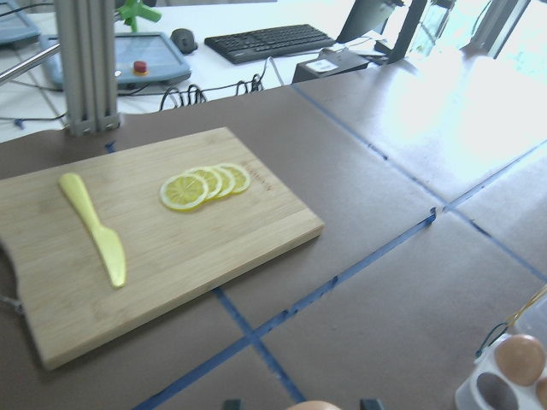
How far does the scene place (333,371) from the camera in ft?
1.178

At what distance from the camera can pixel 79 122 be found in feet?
1.686

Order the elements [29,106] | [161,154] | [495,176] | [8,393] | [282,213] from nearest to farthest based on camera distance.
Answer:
[8,393], [282,213], [161,154], [495,176], [29,106]

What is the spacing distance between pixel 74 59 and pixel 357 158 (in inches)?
15.43

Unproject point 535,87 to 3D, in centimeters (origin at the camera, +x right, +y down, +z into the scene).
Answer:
(58.3, -26.8, 88.2)

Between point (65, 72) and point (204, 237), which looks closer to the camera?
point (204, 237)

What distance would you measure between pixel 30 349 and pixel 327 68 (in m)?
0.705

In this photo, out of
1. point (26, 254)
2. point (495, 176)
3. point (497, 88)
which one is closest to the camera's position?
point (26, 254)

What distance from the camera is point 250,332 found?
0.371 m

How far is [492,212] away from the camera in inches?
21.91

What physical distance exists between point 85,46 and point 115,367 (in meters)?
0.357

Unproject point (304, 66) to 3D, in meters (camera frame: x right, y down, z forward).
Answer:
(0.063, -0.290, 0.816)

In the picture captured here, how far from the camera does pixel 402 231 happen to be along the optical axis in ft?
1.631

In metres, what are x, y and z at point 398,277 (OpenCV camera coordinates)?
(0.140, 0.079, 0.447)

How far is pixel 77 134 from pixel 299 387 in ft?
1.368

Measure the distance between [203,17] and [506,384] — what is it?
1.066 m

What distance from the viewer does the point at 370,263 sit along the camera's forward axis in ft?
1.486

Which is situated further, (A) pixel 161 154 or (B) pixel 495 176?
(B) pixel 495 176

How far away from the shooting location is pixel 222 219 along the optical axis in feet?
1.434

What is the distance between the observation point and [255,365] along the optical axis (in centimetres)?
35.1

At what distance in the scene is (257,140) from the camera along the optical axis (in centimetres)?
58.4

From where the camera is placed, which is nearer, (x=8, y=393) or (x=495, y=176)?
(x=8, y=393)

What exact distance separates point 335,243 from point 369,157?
0.625 feet
